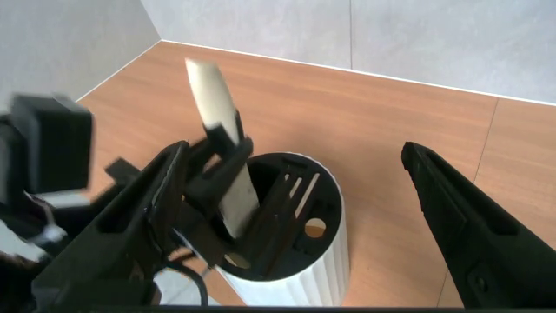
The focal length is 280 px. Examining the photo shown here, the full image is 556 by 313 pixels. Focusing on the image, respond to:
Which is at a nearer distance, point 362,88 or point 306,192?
point 306,192

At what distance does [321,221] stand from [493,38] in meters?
0.512

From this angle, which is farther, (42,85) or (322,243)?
(42,85)

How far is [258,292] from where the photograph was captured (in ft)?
0.850

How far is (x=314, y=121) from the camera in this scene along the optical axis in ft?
2.214

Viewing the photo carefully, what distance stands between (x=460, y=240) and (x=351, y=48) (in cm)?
69.0

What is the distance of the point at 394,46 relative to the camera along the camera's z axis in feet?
2.082

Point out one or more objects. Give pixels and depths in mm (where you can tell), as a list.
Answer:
- handle (213,96)
- holder (295,278): 247 mm

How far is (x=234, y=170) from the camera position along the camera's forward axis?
9.06 inches

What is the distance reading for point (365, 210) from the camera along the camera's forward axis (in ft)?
1.618

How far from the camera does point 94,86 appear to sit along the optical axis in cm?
97.9

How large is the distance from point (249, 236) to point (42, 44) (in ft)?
3.145

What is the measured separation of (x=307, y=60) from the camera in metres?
0.802

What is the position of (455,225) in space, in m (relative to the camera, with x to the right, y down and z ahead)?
(0.053, 0.021, 0.086)

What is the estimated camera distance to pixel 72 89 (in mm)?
931

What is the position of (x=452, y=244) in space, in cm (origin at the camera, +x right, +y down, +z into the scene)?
(5.4, 2.8, 8.9)

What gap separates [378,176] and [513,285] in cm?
48.7

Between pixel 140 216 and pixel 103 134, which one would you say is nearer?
pixel 140 216
